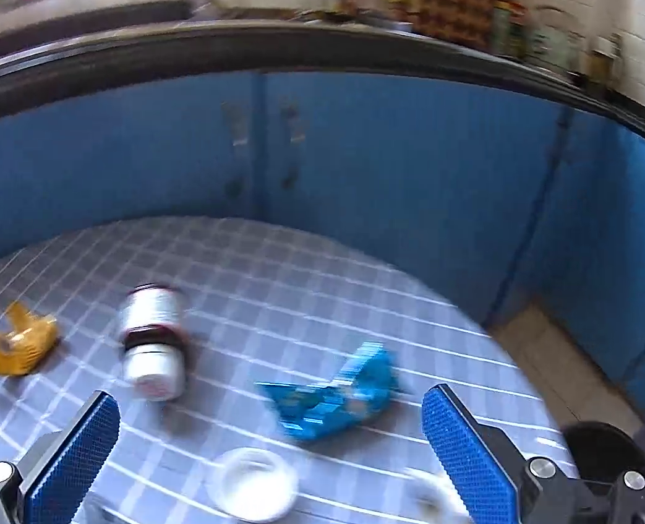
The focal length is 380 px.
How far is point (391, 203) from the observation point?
562 mm

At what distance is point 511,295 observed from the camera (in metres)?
1.06

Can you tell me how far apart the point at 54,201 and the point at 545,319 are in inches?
57.90

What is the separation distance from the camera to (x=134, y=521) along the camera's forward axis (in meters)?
0.14

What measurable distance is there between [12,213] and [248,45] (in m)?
0.29

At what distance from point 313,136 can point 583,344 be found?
4.044 ft

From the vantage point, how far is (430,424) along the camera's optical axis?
0.10 m

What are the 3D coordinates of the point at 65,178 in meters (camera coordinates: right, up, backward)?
(-0.247, 0.086, -0.304)

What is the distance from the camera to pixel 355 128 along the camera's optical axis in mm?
451

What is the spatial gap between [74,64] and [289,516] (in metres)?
0.38

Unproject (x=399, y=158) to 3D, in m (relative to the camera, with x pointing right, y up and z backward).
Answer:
(0.111, 0.145, -0.517)

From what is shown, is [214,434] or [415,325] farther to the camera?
[415,325]

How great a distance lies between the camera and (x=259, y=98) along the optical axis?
371mm

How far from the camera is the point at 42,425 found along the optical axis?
17.2 centimetres

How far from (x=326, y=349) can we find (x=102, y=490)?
0.561 ft

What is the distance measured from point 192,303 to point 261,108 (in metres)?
0.22

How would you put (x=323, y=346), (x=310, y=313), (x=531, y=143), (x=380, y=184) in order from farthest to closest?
(x=531, y=143)
(x=380, y=184)
(x=310, y=313)
(x=323, y=346)

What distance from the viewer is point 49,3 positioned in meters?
0.50

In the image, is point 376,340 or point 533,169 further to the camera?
point 533,169

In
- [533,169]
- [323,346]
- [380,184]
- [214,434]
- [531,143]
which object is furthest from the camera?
[533,169]

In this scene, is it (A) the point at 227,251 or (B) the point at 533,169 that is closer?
(A) the point at 227,251

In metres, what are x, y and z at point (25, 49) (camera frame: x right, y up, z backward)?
(-0.594, 0.467, -0.520)

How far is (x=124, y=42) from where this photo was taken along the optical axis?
0.28 m
